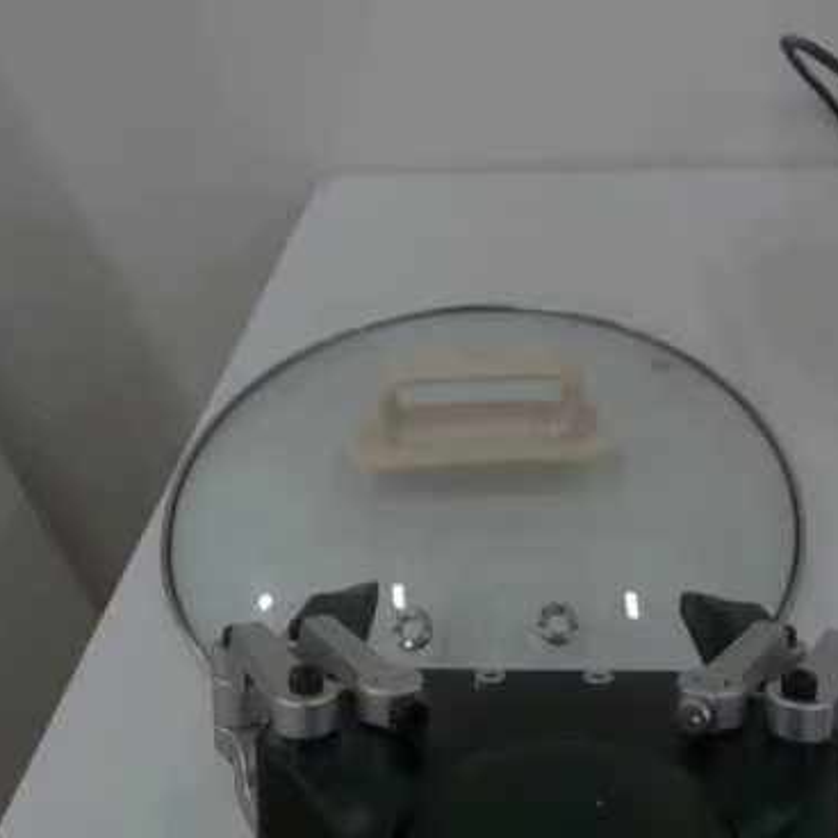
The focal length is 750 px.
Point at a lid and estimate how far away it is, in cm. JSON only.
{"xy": [611, 504], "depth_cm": 33.1}
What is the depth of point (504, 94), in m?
0.588
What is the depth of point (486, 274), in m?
0.495
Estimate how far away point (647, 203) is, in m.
0.571
